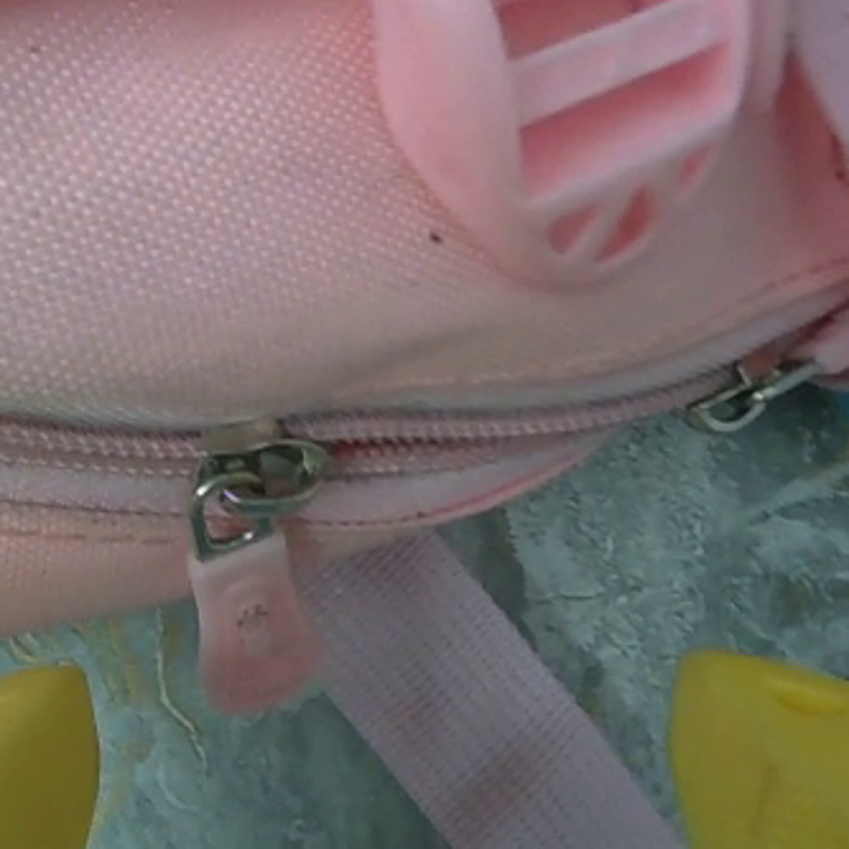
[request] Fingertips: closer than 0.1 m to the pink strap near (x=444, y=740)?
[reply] yes
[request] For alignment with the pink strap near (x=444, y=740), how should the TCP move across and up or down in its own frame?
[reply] right by 0.010 m, down by 0.046 m
